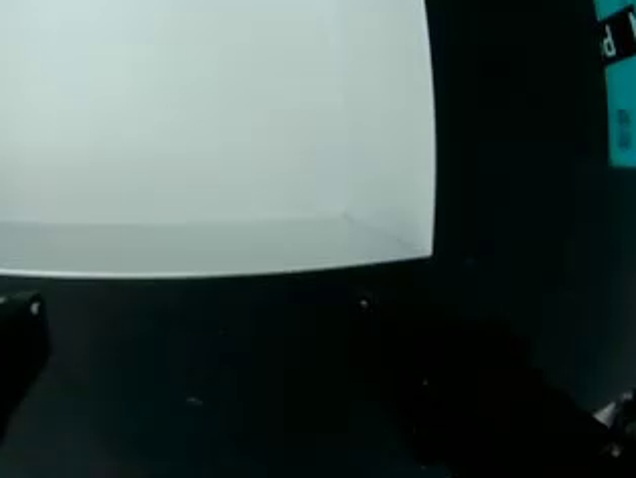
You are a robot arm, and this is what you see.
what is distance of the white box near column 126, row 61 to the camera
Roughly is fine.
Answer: Around 29 centimetres.
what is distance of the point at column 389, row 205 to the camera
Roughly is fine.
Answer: Around 28 centimetres.
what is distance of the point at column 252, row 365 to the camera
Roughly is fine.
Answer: Around 37 centimetres.
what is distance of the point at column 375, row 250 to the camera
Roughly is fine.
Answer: Around 25 centimetres.
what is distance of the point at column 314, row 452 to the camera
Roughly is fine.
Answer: Around 42 centimetres.
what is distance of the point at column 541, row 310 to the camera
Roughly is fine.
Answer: Around 47 centimetres.
